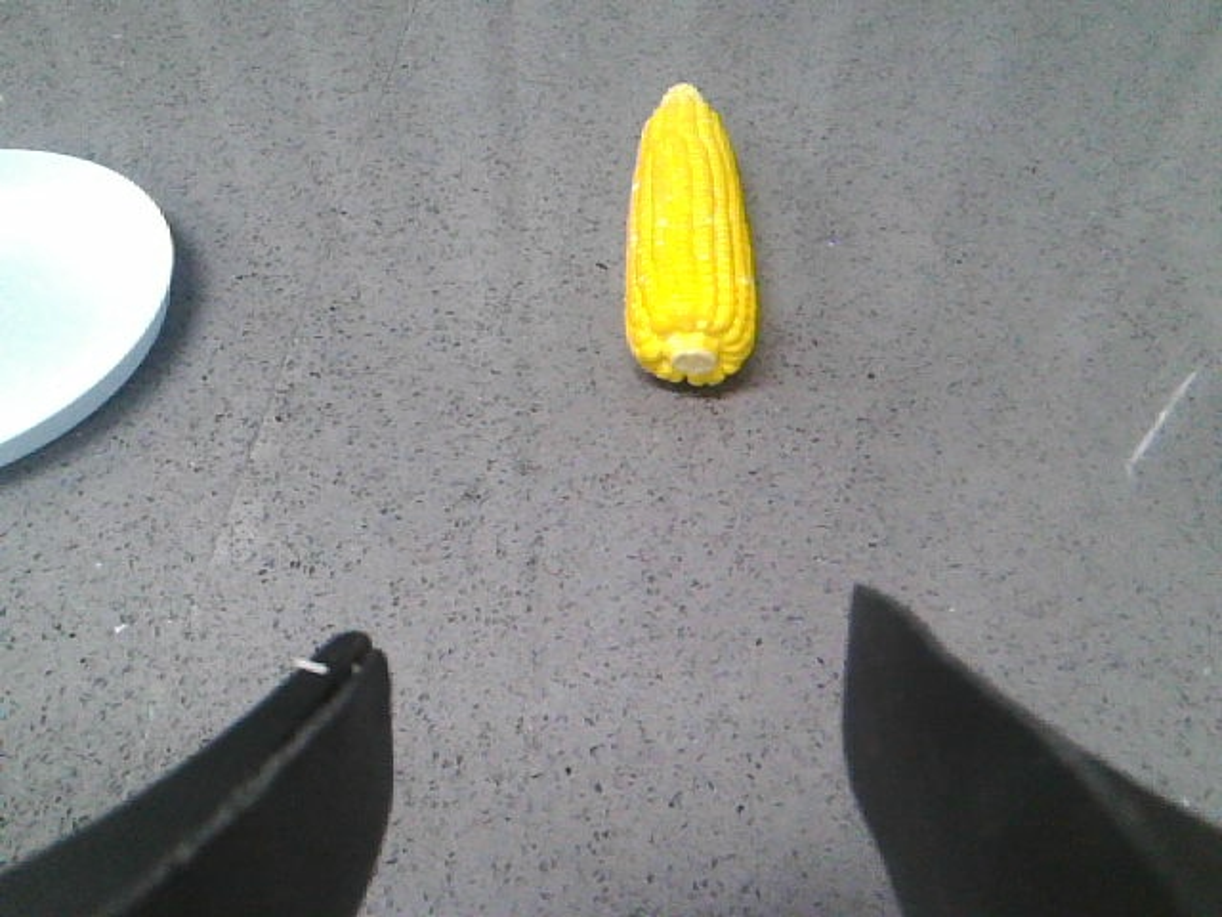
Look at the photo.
[request] Determine the physical width of the corn near (694, 237). Report lengths in m.
[reply] Best guess: 0.050m.
